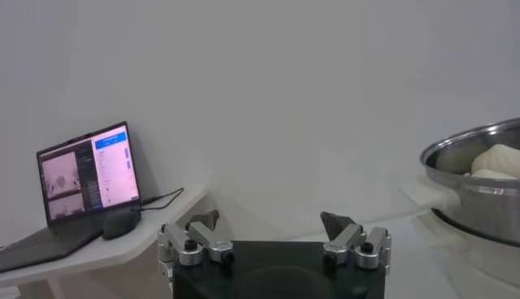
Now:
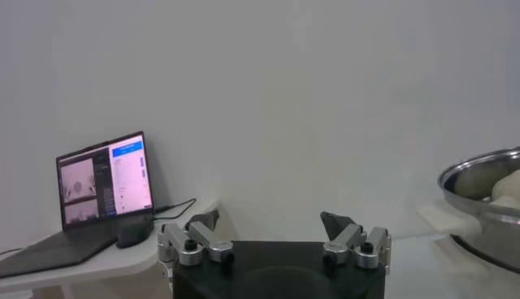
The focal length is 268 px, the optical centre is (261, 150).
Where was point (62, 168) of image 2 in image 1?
[43, 163]
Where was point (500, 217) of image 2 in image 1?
[477, 188]
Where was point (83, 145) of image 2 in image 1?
[65, 138]
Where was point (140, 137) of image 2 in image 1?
[123, 128]
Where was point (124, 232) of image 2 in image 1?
[111, 224]
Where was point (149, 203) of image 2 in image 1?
[135, 195]
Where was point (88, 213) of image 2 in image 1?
[73, 207]
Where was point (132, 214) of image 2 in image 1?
[119, 207]
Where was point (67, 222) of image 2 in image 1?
[52, 217]
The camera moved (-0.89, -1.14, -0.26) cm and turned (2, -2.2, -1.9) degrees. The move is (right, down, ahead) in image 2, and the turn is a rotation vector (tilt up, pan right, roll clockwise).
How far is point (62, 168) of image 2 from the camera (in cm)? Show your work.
Same point in image 1: (43, 163)
Lens distortion: small
With the camera's turn undone = (43, 163) rotated by (-2, 2.2, 1.9) degrees = (59, 165)
Disparity in x = 59 - 62 = -3 px, too small to triangulate
Depth ≈ 87.3 cm
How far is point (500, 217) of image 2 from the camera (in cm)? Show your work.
Same point in image 1: (477, 188)
Lens distortion: small
With the camera's turn undone = (477, 188) rotated by (-2, 2.2, 1.9) degrees = (494, 207)
Disparity in y = 207 - 217 = -10 px
Pixels from centre = 207 - 150 = 57 px
Depth = (focal length · move down - pixels from centre · move ahead) / disparity = (268 · (-1.14) - 57 · (-0.26)) / (-10) = (-305.52 - (-14.82)) / (-10) = -290.7 / (-10) = 29.1 cm
